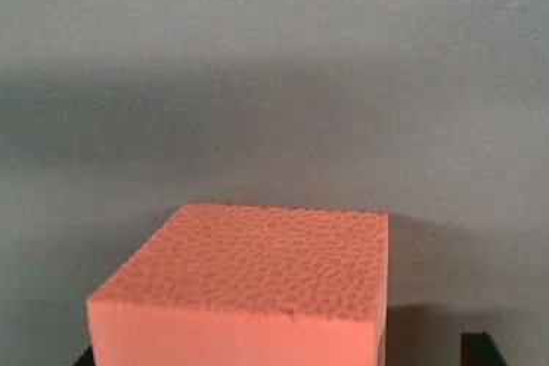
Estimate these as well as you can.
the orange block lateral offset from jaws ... 8 millimeters left
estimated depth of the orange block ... 113 millimeters
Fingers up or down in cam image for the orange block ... up
